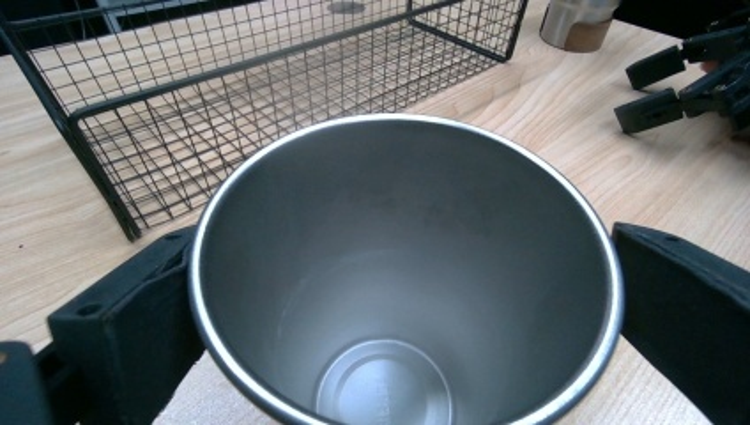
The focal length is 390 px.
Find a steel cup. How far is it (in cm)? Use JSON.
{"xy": [402, 266], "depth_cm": 14.4}
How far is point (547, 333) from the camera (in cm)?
8.5
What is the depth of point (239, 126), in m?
0.30
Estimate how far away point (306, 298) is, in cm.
12.5
